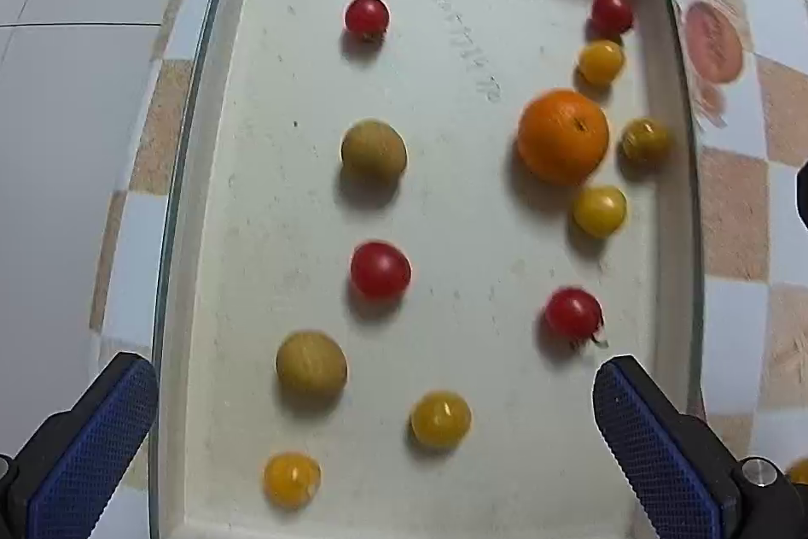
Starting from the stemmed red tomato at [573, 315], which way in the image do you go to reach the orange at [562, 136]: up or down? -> up
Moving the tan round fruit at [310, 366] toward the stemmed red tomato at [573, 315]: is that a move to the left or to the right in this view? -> right
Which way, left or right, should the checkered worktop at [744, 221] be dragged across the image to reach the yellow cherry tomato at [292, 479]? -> left
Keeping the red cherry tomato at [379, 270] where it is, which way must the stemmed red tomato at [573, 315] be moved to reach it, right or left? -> left
